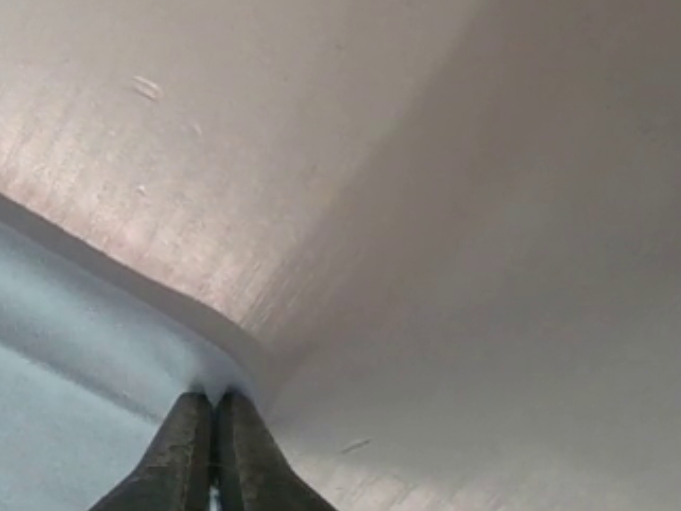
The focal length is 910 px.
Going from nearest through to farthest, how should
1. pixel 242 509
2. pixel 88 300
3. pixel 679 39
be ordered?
pixel 242 509
pixel 679 39
pixel 88 300

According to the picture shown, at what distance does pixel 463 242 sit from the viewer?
13.5 centimetres

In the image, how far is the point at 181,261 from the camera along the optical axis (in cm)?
14.3

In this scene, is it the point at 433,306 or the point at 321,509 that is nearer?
the point at 321,509

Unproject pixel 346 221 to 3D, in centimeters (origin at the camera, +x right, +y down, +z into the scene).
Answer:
(0.0, -0.5, 13.7)

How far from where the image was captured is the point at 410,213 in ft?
0.444

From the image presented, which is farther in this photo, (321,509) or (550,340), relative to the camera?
(550,340)

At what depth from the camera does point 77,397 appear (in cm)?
15.1

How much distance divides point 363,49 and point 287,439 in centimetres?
6.3

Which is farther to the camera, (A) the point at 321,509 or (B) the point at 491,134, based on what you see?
(B) the point at 491,134

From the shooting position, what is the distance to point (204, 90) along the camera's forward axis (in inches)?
5.30

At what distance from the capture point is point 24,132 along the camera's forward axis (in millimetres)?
141

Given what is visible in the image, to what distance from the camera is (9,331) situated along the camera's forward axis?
0.488 feet

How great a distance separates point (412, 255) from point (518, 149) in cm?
2.1

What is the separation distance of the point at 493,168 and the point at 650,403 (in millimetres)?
42

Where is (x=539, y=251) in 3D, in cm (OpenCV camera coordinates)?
(2.8, 0.0, 13.4)

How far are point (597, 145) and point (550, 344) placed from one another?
0.096 ft

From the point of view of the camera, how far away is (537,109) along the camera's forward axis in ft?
0.422

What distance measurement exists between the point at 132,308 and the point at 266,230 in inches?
1.03

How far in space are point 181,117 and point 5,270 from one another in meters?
0.040

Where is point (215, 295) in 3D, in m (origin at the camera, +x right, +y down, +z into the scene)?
(-0.020, 0.006, 0.144)

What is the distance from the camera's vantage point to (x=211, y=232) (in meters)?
0.141

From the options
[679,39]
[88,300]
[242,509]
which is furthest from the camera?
[88,300]
